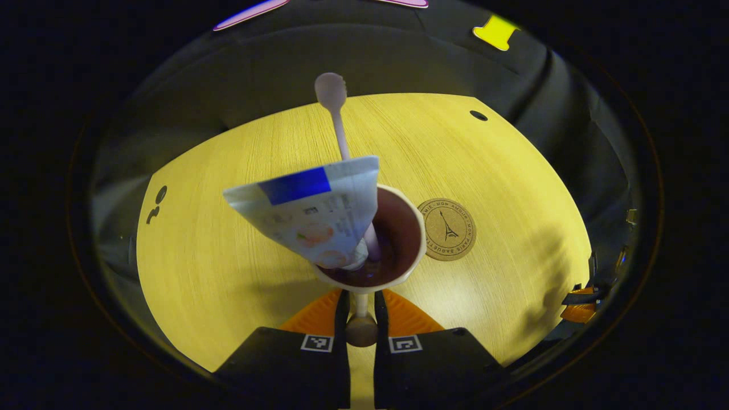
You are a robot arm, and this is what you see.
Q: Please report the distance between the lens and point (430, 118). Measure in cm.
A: 32.7 cm
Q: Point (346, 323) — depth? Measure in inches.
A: 3.6 in
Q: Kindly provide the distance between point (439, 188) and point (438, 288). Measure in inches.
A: 5.9 in
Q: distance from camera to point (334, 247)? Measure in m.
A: 0.075 m
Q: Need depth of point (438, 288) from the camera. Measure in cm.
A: 17.9 cm
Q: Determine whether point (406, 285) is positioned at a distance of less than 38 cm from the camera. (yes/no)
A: yes
